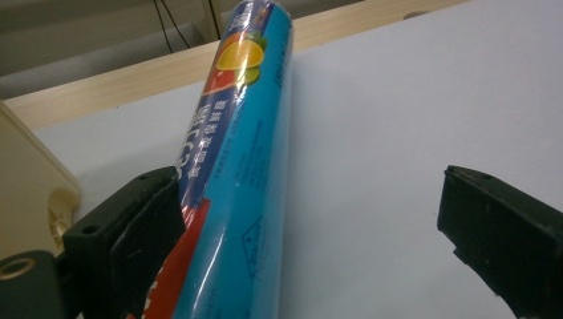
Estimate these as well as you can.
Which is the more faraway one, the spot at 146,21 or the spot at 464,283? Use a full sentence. In this photo, of the spot at 146,21 and the spot at 464,283, the more distant one is the spot at 146,21.
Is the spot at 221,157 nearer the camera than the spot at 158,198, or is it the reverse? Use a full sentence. Of the spot at 221,157 and the spot at 158,198, the one in front from the camera's view is the spot at 158,198.
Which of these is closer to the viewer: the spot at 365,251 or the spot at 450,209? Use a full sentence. Measured from the camera, the closer of the spot at 365,251 and the spot at 450,209 is the spot at 450,209.
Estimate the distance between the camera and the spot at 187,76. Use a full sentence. From the viewpoint of this photo, the spot at 187,76 is 302 millimetres away.
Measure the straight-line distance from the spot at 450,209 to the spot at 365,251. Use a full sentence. The 3D distance between the spot at 450,209 and the spot at 365,251 comes to 80 millimetres.
